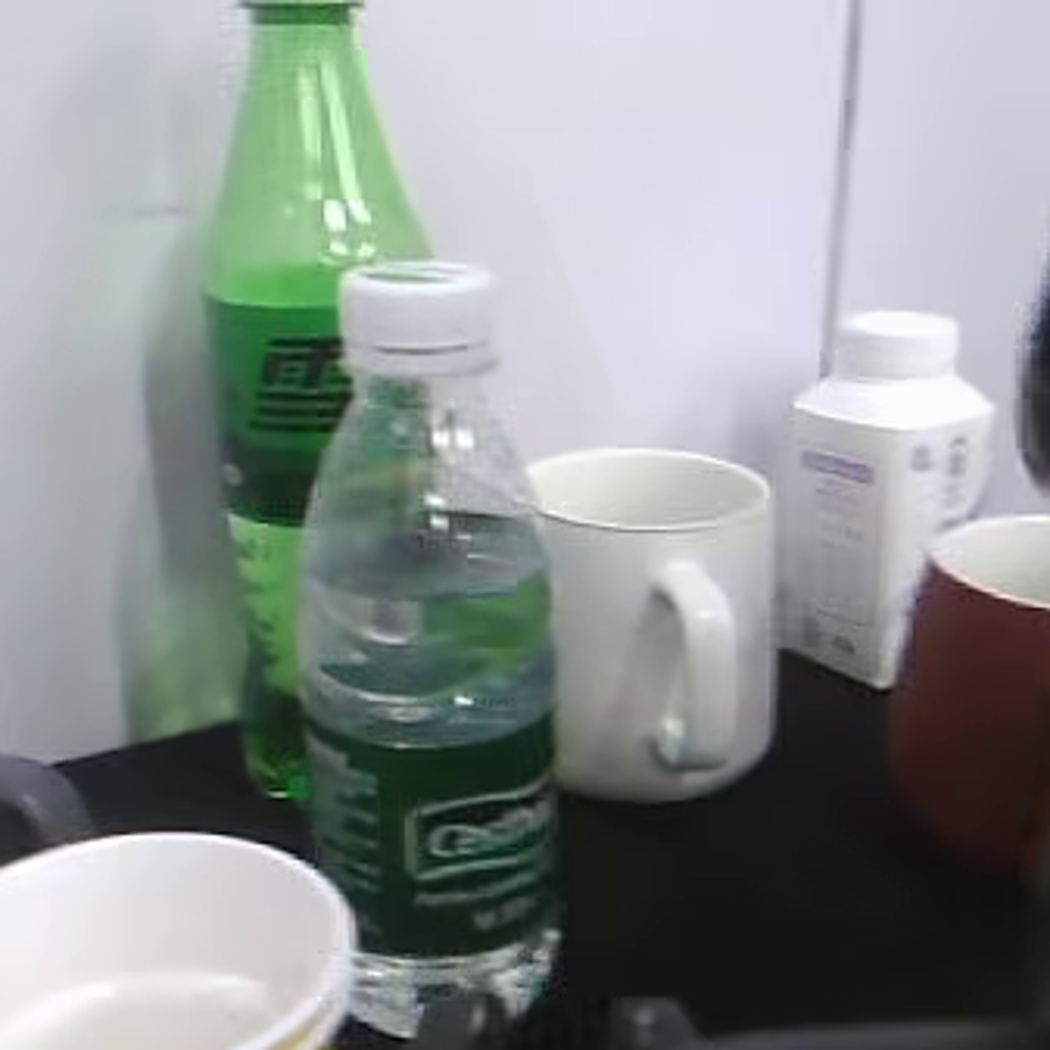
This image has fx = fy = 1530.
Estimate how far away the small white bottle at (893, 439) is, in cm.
54.5
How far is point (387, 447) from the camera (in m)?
0.32
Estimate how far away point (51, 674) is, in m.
0.47
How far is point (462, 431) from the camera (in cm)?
31.9
